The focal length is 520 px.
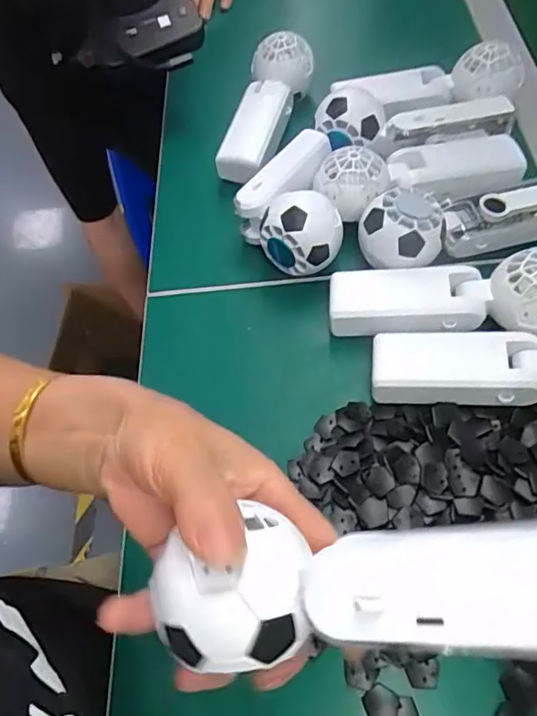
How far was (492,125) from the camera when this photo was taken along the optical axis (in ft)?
1.501

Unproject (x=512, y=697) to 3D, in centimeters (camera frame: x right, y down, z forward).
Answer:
(13.0, 18.1, 26.9)

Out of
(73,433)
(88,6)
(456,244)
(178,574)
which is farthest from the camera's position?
(88,6)

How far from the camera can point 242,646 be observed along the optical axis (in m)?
0.168

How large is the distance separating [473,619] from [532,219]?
35.0 centimetres

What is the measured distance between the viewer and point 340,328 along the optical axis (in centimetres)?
38.6

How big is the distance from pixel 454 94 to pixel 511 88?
0.165 ft

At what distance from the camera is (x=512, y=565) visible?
5.97 inches

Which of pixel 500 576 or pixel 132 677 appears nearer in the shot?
pixel 500 576

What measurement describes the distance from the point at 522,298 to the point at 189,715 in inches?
12.75

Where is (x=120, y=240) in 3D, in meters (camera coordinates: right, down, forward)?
(-0.238, -0.188, 0.842)

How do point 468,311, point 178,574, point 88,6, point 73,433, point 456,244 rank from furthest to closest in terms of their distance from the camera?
point 88,6, point 456,244, point 468,311, point 73,433, point 178,574

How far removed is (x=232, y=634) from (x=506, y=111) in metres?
0.464

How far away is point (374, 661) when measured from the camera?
0.282m

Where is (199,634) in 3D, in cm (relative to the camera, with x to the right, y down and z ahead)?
(-2.3, 9.3, 16.9)

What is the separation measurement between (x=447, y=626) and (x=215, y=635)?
7.4cm

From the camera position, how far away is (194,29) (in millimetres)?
521

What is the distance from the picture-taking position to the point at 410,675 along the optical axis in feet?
0.913

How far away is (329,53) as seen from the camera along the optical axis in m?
0.888

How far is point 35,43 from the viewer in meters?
0.696

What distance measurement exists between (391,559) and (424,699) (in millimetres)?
162

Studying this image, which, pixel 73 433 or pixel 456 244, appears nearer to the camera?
pixel 73 433

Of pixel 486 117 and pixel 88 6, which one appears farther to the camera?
pixel 88 6
